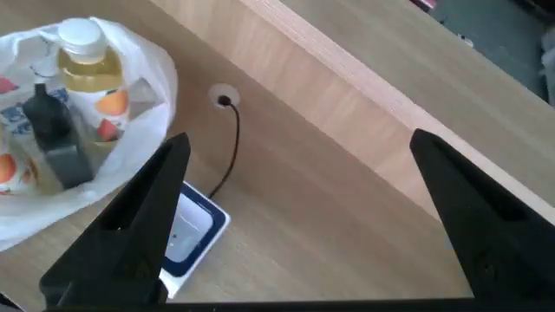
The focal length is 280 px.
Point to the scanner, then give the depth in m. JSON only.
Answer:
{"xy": [192, 230], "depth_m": 0.401}

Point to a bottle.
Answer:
(87, 64)

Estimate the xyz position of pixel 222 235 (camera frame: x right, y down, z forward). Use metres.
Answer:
(-0.080, 0.122, 0.419)

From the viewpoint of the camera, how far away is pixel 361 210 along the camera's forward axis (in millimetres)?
526

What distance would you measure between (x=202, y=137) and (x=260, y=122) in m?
0.113

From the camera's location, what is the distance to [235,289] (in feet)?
1.286

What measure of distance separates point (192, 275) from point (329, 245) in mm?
224

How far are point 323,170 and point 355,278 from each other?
194 millimetres

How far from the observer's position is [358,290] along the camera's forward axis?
18.03 inches

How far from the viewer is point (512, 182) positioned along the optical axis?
1.051 ft

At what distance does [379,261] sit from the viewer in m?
0.496

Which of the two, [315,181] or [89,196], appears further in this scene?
[315,181]

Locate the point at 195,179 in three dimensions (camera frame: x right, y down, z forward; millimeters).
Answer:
(-127, 42, 444)

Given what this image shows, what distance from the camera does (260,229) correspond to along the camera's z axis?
44.3 centimetres

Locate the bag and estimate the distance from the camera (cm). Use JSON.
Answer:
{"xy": [52, 199], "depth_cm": 35.4}

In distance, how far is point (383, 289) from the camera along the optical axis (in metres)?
0.474

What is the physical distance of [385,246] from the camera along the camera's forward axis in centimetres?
51.3

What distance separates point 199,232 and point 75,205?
163mm

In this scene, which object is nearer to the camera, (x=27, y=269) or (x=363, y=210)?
(x=27, y=269)
